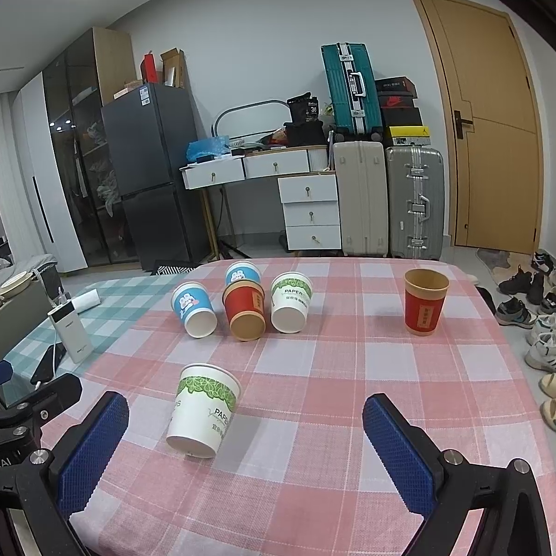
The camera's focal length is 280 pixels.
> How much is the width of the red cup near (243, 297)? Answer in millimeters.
61 millimeters or so.
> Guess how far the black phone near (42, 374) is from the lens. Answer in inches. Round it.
It's about 24 inches away.
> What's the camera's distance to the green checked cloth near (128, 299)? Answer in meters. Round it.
It's 0.92 meters away.
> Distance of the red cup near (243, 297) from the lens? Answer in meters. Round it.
Maybe 0.45 meters.
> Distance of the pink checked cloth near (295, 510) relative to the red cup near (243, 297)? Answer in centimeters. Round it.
Roughly 32 centimeters in a straight line.
